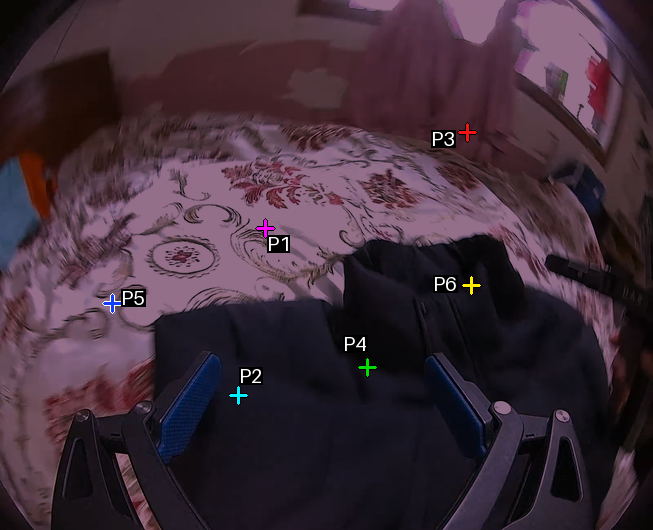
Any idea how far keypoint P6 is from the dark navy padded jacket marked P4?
14.7 centimeters.

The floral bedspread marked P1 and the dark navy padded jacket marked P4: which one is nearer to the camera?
The dark navy padded jacket.

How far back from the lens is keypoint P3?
72.2 centimeters.

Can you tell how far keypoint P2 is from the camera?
14.2 centimeters.

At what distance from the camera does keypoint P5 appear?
17.5 centimeters.

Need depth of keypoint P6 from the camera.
24.0 centimeters.

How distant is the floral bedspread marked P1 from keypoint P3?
92.3 centimeters.

